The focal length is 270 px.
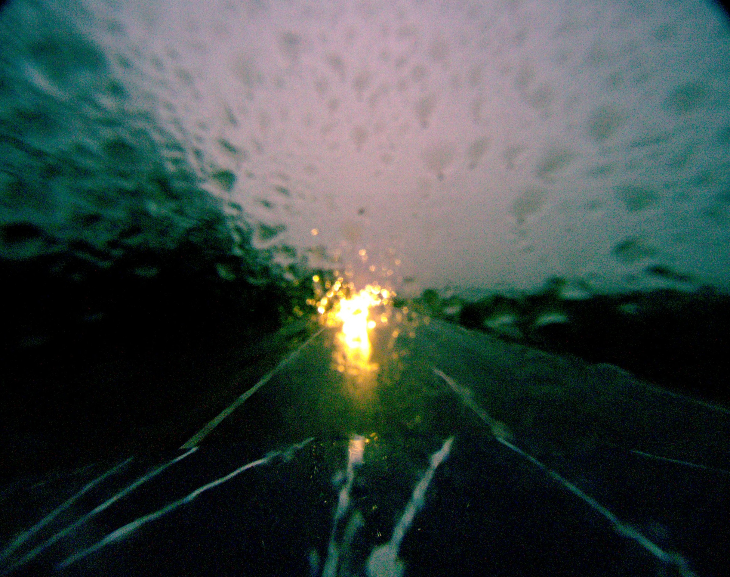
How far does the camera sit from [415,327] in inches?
565

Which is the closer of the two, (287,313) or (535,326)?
(535,326)

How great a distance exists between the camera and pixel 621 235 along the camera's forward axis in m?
1.90

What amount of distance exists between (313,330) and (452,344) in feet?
27.0

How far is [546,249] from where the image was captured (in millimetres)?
2275

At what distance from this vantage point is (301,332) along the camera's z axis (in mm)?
13987

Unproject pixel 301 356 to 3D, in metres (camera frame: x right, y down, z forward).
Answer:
(-1.93, 2.01, 8.02)

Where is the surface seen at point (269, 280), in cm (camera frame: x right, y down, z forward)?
(-1014, -80, 2850)

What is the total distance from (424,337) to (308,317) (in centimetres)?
1693

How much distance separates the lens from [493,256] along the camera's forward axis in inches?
82.7

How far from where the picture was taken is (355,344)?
960cm

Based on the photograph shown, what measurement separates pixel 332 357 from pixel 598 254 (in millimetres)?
6572

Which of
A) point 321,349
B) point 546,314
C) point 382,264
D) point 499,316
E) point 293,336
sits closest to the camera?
point 382,264

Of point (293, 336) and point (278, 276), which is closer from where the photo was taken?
point (293, 336)

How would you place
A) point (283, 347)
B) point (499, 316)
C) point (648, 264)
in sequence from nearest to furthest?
point (648, 264) < point (283, 347) < point (499, 316)

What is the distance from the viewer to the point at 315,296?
43384mm

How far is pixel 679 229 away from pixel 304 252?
5823 cm

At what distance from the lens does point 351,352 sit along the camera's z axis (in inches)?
317

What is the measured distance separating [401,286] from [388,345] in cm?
648

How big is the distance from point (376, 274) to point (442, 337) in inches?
350

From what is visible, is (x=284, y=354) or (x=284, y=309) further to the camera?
(x=284, y=309)

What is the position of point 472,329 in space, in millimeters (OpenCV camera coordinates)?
(5584, 2159, 14397)

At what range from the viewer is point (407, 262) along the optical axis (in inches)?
107
